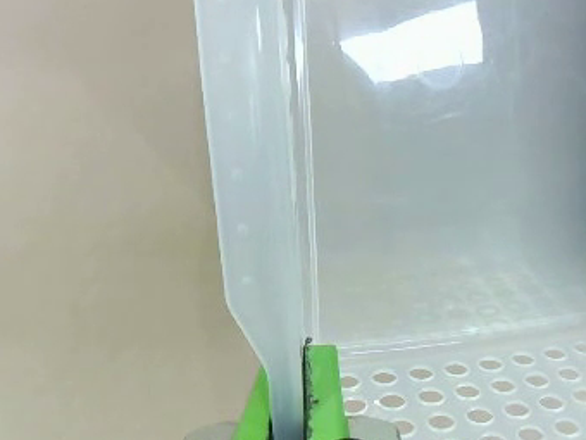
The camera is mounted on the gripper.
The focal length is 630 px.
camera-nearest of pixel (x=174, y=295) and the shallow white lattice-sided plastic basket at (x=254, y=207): The shallow white lattice-sided plastic basket at (x=254, y=207).
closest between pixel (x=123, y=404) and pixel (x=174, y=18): Pixel (x=174, y=18).
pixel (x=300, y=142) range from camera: 7.6 inches.
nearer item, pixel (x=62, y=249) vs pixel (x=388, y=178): Pixel (x=388, y=178).
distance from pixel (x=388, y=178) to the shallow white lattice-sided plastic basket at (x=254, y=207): 4.0 inches.
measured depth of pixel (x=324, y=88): 7.4 inches.
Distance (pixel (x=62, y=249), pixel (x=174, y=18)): 4.0 inches.
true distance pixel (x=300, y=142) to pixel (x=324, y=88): 0.7 inches.
